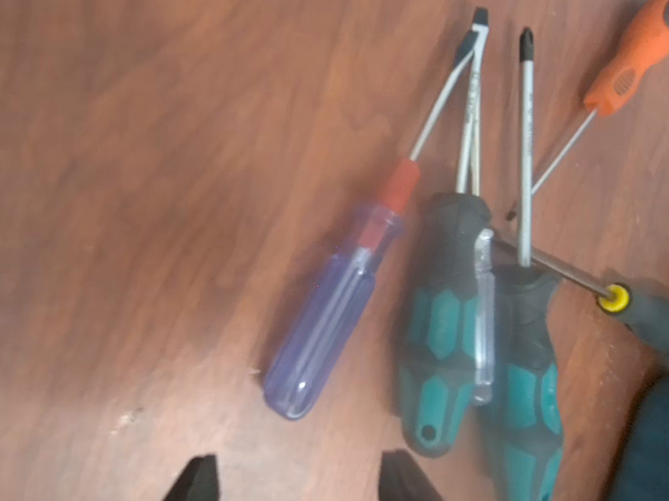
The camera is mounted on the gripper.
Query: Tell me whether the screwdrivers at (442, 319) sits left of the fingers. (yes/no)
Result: no
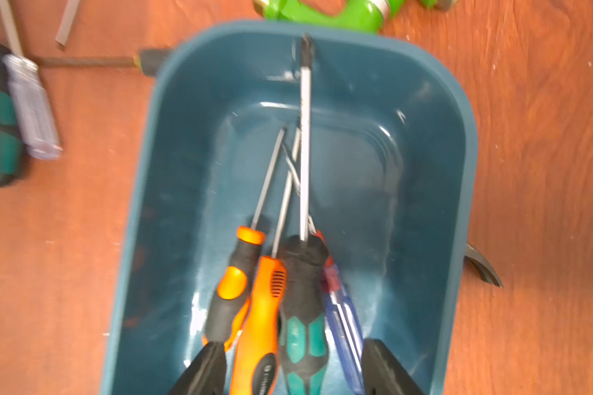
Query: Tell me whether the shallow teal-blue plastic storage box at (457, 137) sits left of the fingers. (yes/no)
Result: no
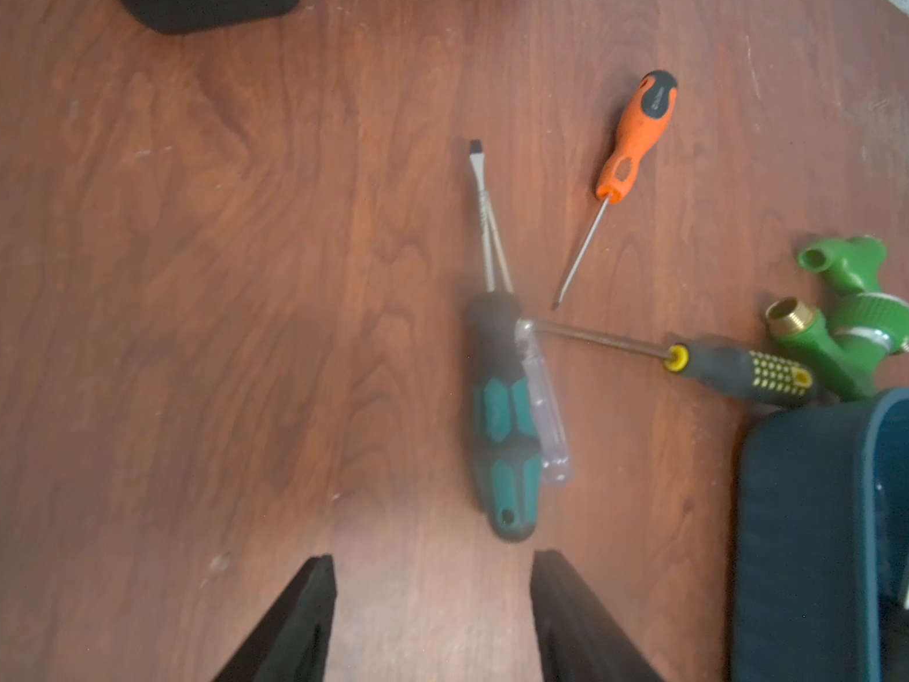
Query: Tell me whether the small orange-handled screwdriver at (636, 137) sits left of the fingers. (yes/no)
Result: no
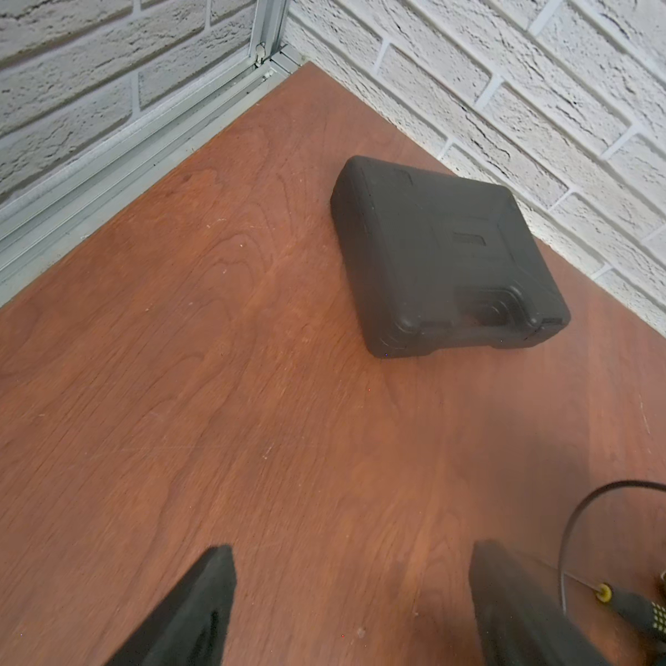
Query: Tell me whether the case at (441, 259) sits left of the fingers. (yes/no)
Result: no
